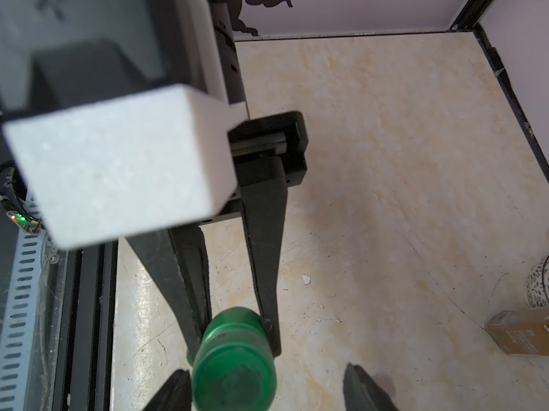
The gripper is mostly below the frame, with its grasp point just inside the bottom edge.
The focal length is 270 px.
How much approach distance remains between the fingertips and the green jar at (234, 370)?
approximately 0.006 meters
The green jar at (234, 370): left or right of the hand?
left
